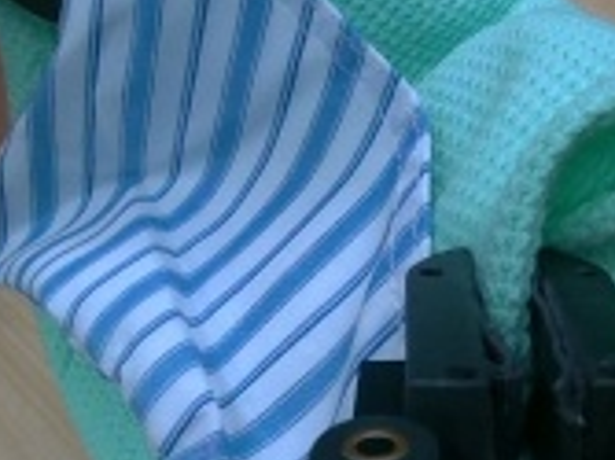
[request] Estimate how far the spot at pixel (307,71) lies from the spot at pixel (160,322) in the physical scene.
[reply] That's roughly 0.044 m.
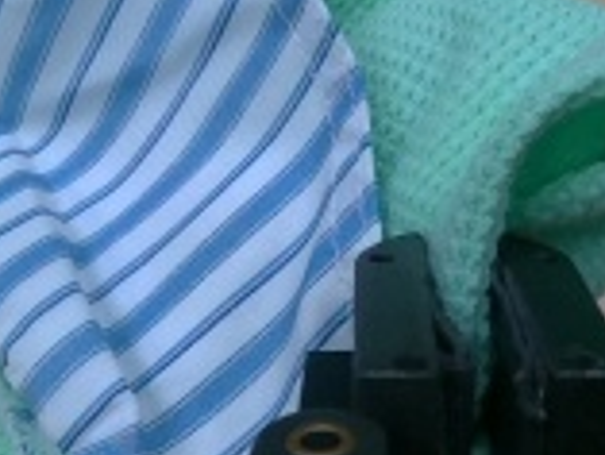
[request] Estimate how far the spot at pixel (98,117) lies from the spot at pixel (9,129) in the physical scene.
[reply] That's roughly 0.016 m.
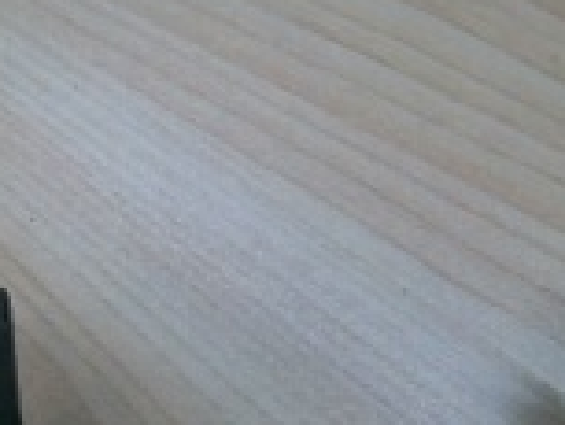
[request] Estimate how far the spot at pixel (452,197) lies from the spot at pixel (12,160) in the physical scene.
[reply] That's roughly 0.069 m.
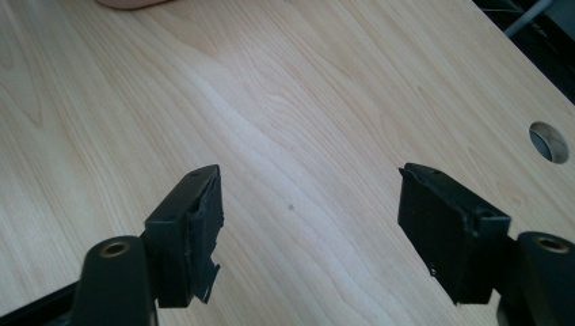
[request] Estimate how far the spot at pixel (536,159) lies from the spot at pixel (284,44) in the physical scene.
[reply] That's roughly 0.276 m.
